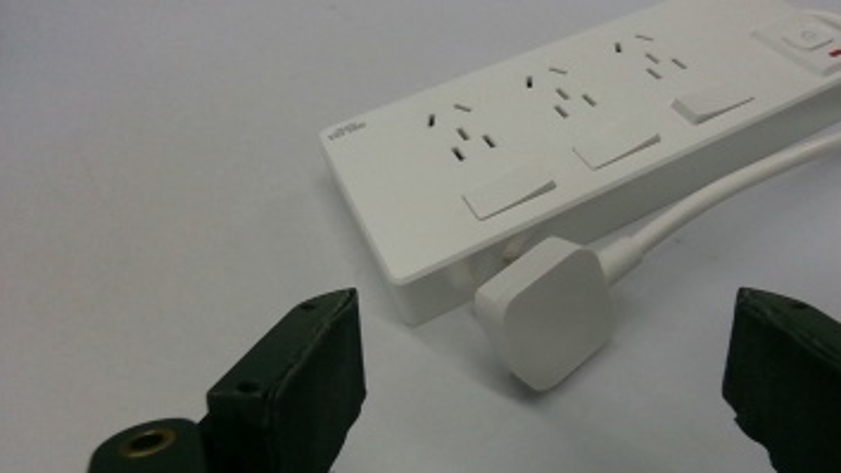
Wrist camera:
If you faced the camera, which of your ears, right or left, would be farther from the strip?
=> right
From which side should air be blown at the strip to move it away from the photo's middle, right or left?
=> left
